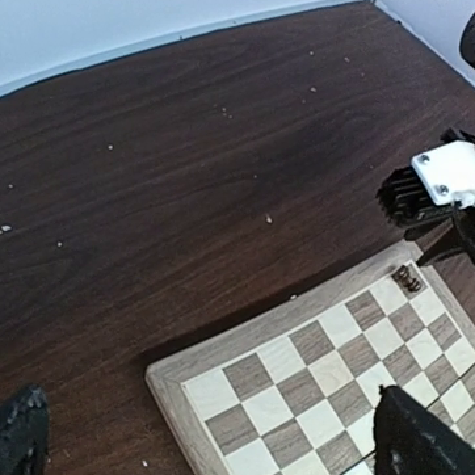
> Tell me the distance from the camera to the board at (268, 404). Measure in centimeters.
30.0
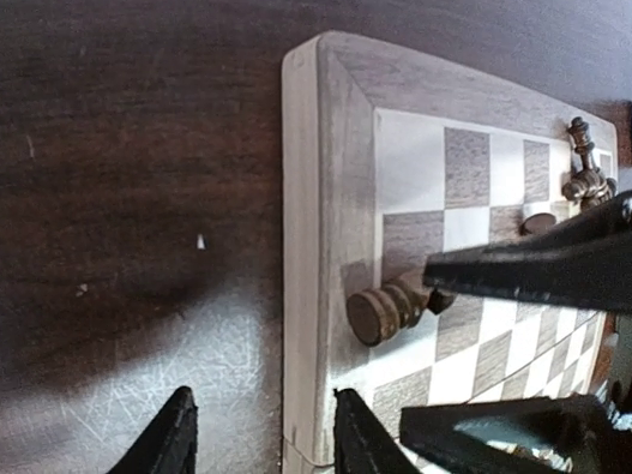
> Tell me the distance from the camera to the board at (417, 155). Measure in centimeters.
12.8
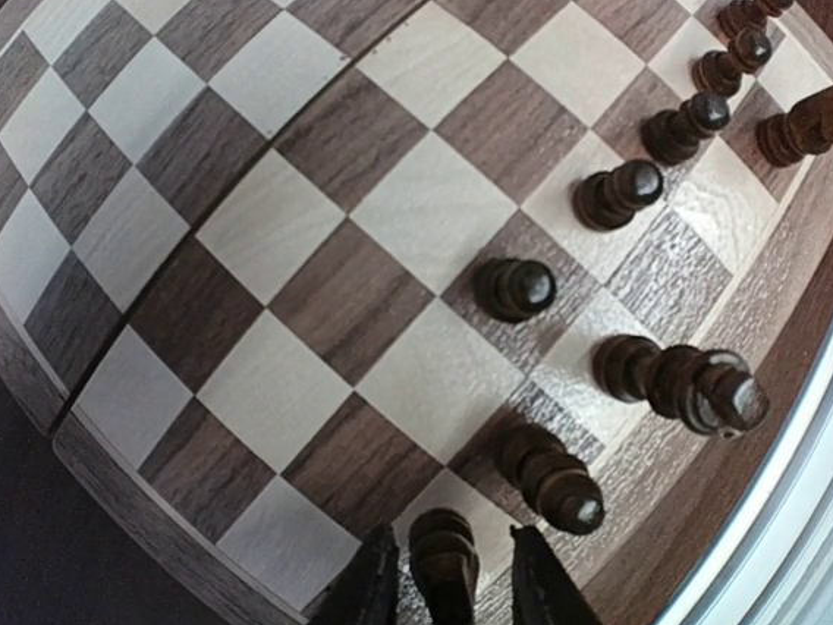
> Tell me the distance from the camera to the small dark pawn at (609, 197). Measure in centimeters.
10.6
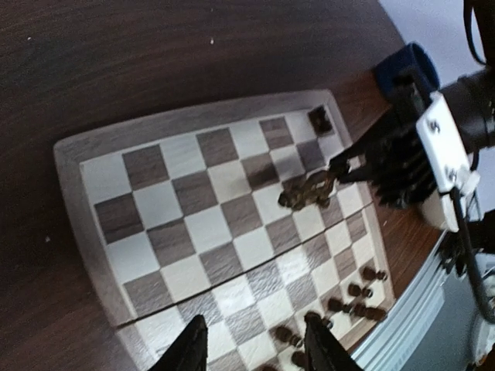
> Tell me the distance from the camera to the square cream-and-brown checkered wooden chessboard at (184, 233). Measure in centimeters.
18.8
